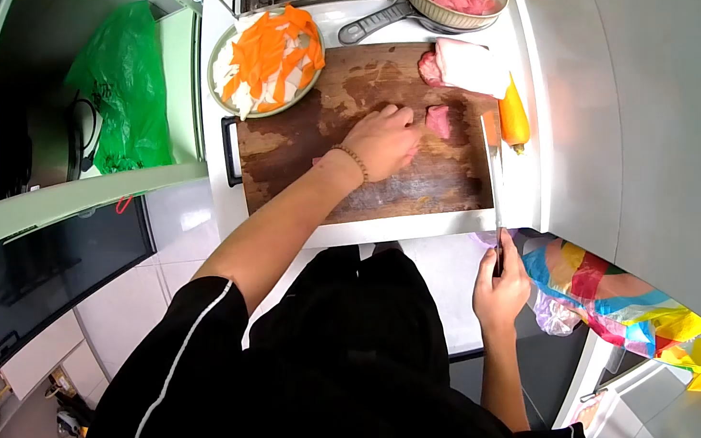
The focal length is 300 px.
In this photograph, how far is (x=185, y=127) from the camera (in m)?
0.492

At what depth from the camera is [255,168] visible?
47.1 cm

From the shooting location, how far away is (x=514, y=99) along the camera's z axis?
0.421m

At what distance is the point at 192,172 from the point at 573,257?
738 mm

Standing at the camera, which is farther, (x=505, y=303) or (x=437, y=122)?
(x=437, y=122)

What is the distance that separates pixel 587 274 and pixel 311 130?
49.5 cm

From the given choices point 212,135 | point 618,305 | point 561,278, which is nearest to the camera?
point 618,305

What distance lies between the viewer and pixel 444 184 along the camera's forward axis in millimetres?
473

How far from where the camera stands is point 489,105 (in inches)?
17.37

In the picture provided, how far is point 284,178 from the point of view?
1.552ft

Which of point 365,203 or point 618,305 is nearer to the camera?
point 618,305

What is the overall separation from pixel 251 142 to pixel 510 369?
0.532 meters

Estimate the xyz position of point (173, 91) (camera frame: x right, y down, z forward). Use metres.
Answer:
(-0.359, -0.260, 0.480)

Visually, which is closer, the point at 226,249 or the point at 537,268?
the point at 226,249

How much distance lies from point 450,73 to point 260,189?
1.166ft

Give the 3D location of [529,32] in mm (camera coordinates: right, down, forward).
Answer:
(315, -350, 387)

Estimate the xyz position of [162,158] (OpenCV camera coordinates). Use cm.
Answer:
(-36.4, -12.2, 48.2)

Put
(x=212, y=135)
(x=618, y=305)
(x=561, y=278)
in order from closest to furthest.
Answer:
(x=618, y=305)
(x=561, y=278)
(x=212, y=135)

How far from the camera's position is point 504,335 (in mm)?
351

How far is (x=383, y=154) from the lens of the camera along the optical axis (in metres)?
0.374

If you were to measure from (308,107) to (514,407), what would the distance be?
55.9 centimetres

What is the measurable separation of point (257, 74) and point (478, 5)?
355 millimetres

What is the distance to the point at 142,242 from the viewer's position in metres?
1.326
